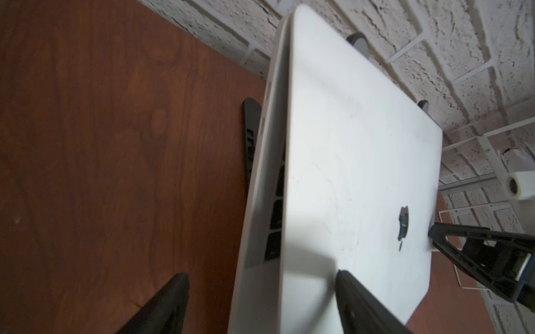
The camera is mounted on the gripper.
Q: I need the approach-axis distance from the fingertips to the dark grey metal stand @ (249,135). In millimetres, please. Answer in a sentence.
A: Looking down the gripper's axis, the fingertips are behind the dark grey metal stand @ (249,135) by 155 mm.
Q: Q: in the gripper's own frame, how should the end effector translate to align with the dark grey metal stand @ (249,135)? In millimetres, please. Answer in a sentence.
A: You point straight at the dark grey metal stand @ (249,135) after moving 17 mm left and 23 mm up.
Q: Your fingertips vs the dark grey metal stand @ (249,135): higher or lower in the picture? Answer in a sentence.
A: In the picture, the fingertips appear lower than the dark grey metal stand @ (249,135).
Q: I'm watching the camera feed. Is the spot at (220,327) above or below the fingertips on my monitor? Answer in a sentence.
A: In the picture, the spot at (220,327) is below the fingertips.
